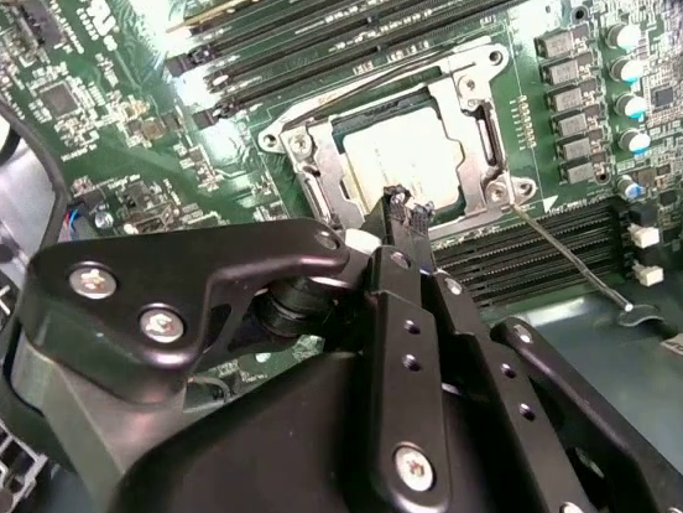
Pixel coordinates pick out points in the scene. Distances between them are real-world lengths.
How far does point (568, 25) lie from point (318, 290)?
0.467 feet

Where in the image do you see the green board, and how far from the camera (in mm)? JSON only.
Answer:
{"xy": [89, 107], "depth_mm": 201}

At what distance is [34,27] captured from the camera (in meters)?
0.185

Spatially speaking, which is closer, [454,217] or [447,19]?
[447,19]

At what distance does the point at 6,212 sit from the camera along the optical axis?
9.57 inches

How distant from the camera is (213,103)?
191 millimetres

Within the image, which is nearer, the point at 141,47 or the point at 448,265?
the point at 141,47

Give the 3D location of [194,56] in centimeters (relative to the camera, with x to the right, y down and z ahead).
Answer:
(-5.2, -7.1, 17.5)

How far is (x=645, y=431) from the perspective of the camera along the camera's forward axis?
16.9cm

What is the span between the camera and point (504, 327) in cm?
12.2

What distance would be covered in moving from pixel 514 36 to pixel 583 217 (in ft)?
0.270

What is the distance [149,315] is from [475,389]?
0.061m

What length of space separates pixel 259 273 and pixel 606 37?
0.528ft

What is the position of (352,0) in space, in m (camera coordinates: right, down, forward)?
(0.004, -0.091, 0.173)

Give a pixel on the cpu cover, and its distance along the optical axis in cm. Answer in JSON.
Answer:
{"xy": [484, 131], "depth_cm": 19.1}

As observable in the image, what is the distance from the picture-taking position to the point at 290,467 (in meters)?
0.064

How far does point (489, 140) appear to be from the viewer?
0.634 ft

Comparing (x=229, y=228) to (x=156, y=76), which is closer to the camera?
(x=229, y=228)

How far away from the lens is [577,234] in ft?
0.697
